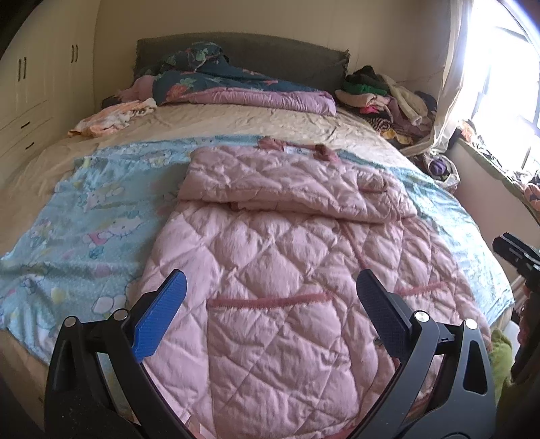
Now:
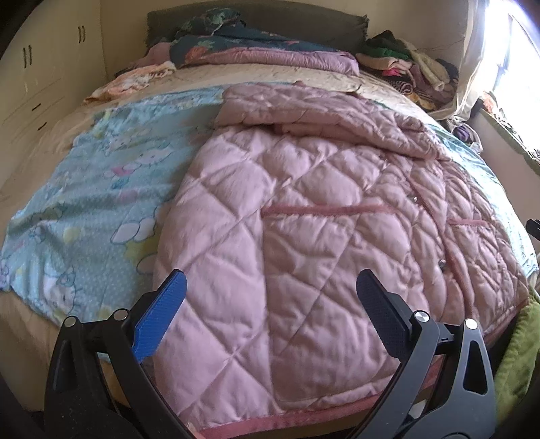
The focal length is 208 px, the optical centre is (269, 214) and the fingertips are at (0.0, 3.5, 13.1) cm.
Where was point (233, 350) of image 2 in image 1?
[185, 406]
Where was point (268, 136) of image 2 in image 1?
[224, 215]
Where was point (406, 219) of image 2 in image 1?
[343, 303]
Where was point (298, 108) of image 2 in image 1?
[253, 186]
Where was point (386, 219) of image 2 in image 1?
[318, 310]
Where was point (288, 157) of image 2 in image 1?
[237, 243]
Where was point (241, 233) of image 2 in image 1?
[190, 322]
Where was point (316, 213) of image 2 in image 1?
[252, 306]
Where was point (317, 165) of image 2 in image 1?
[263, 252]
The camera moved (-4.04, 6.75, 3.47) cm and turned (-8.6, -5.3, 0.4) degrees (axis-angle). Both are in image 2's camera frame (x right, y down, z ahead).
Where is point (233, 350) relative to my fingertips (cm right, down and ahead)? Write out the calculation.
In image 1: (185, 406)
Lens distortion: too large to triangulate
Estimated depth ≈ 11.4 cm
Right of the camera ≈ -2.4 cm
Down from the camera ≈ 8.9 cm
From the fingertips = (right, down, depth) − fingertips = (-2.4, 8.9, 11.4) − (0.0, 3.5, 13.1) = (-2.4, 5.4, -1.7) cm
Between the fingers? no
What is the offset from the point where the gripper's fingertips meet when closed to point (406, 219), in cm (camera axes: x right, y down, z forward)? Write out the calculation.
In image 1: (343, 303)
Lens distortion: too large to triangulate
Estimated depth ≈ 19.5 cm
Right of the camera ≈ 15.2 cm
Down from the camera ≈ 0.5 cm
From the fingertips = (right, down, depth) − fingertips = (15.2, 0.5, 19.5) − (0.0, 3.5, 13.1) = (15.2, -3.0, 6.4) cm
Between the fingers? no
